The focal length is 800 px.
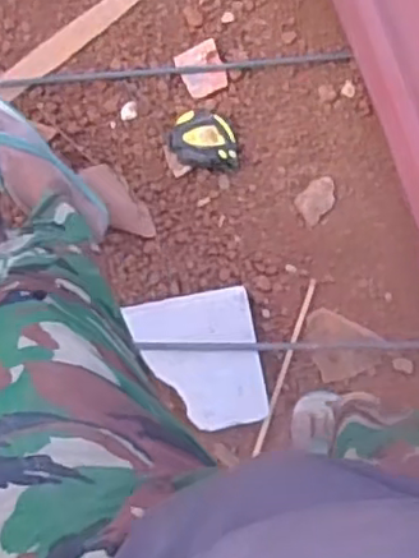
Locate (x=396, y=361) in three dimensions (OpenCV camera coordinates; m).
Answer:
(0.301, 0.130, 1.314)

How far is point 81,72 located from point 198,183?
0.882 ft

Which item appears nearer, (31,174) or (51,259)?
(51,259)

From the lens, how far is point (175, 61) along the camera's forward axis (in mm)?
1268

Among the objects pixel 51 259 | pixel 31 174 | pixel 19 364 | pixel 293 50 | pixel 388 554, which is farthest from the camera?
pixel 293 50

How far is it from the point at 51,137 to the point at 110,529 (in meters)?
0.881

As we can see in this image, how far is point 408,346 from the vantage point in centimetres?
131.2

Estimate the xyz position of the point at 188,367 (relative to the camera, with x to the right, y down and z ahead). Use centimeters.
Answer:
(-3.3, 13.2, 125.2)

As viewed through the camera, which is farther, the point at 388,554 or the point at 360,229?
the point at 360,229

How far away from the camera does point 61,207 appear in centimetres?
102.9

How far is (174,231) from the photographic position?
1.300 metres

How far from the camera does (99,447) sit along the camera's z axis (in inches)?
23.48

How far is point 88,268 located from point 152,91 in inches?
19.40

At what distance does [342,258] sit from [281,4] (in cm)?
43.1

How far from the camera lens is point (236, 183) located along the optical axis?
4.238 feet

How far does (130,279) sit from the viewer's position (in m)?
1.309

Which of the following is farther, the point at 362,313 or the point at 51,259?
the point at 362,313

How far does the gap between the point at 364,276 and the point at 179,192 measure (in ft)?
1.087

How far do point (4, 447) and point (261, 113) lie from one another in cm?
83.0

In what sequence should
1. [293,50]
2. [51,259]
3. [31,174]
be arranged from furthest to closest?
[293,50] → [31,174] → [51,259]

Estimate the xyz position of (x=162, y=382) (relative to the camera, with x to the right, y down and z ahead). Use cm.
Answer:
(-7.2, 15.6, 125.4)

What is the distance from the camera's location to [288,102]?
128.6cm

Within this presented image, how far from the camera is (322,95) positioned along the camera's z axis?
4.201 ft
